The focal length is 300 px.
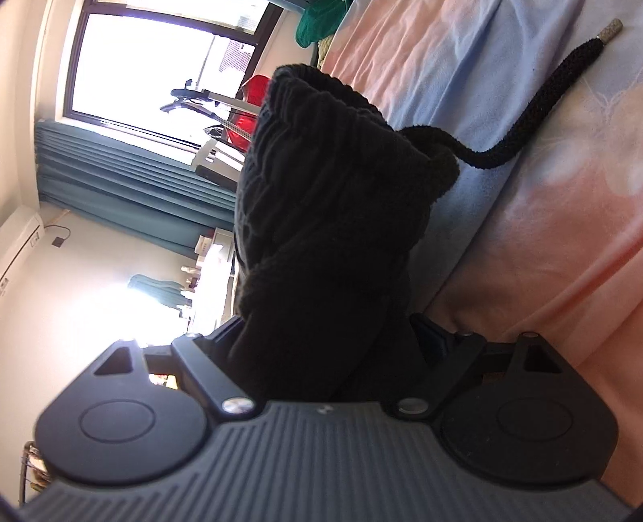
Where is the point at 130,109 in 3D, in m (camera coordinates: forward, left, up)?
(1.663, 1.442, 1.024)

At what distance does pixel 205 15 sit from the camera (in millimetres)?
1281

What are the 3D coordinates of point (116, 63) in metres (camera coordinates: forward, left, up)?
(1.383, 1.466, 1.292)

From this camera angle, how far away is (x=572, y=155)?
0.10 metres

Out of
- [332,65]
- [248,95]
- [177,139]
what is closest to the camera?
[332,65]

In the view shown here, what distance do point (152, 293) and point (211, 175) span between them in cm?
118.7

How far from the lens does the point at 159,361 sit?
7.8 centimetres

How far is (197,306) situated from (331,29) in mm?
1567

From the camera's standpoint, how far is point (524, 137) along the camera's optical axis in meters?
0.12

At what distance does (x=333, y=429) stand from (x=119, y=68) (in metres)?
2.38

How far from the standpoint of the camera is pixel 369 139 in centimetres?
8.6

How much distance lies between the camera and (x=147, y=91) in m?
1.60

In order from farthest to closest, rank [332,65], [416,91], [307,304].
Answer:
[332,65] → [416,91] → [307,304]

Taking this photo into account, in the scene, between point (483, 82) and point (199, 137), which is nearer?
point (483, 82)

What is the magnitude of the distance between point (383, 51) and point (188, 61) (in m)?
1.79

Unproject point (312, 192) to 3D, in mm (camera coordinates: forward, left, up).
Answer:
(92, 5, 18)

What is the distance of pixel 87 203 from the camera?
1.80 m

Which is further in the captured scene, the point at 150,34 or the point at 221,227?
the point at 221,227

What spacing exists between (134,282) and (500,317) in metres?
2.16

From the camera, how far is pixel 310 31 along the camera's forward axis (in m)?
1.16

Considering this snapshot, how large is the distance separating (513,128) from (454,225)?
0.07 meters

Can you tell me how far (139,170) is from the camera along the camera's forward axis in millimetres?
1711

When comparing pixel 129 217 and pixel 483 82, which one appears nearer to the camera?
pixel 483 82
